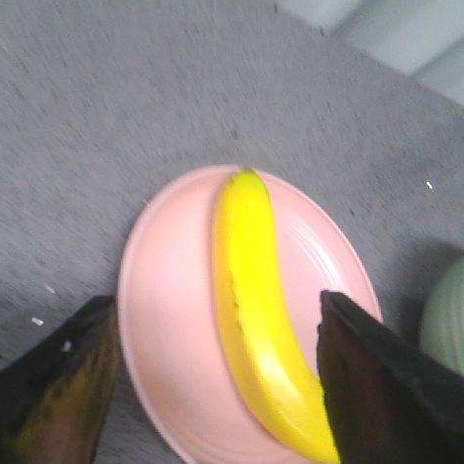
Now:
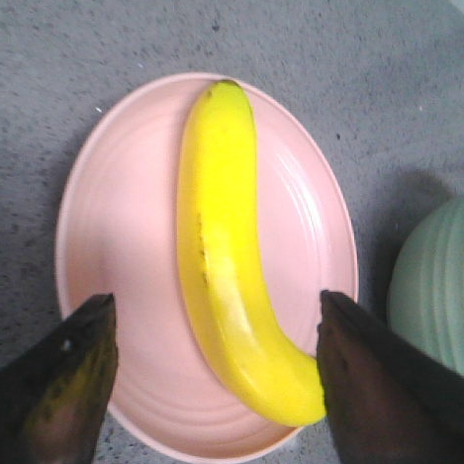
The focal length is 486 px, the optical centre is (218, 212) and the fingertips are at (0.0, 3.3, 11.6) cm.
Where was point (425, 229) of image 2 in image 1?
[441, 285]
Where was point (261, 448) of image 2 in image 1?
out of view
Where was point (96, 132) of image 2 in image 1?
[145, 214]
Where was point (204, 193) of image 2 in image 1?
[233, 256]
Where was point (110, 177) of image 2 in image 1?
[158, 252]
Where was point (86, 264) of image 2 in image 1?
[143, 322]
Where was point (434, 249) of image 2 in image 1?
[450, 300]
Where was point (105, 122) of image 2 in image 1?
[150, 207]
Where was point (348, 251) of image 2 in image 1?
[372, 309]
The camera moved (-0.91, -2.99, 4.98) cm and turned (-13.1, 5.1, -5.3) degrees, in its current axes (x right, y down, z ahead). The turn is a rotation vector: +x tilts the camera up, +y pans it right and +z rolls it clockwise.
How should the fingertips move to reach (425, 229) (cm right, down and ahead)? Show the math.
Same point in image 1: (441, 285)
Lens distortion: small
Corrected for the turn = (441, 285) rotated by (13.1, -5.1, 5.3) degrees = (386, 190)
Shift in x = 386 - 425 = -39 px
Pixels from centre = 386 - 218 = 168 px
Depth = (focal length × move right - pixels from centre × move ahead) / shift = (486 × (-0.91) - 168 × 4.98) / (-39) = (-442.26 - 836.64) / (-39) = -1278.9 / (-39) = 32.8 cm
Right of the camera = (x - centre x) × depth / focal length = (425 - 218) × 32.8 / 486 = 14.0 cm
Down from the camera = (y - centre y) × depth / focal length = (229 - 212) × 32.8 / 486 = 1.1 cm
Offset = (right, down, depth) - fingertips = (14.0, 1.1, 32.8) - (0.0, 3.3, 11.6) = (14.0, -2.2, 21.2) cm
Between the fingers? no
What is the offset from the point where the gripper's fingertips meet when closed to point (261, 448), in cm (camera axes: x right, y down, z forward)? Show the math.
Same point in image 1: out of view, so can't triangulate
Estimated depth ≈ 25.4 cm
Right of the camera = (x - centre x) × depth / focal length = (261 - 218) × 25.4 / 486 = 2.2 cm
Down from the camera = (y - centre y) × depth / focal length = (448 - 212) × 25.4 / 486 = 12.3 cm
Offset = (right, down, depth) - fingertips = (2.2, 12.3, 25.4) - (0.0, 3.3, 11.6) = (2.2, 9.0, 13.8) cm
Between the fingers? no
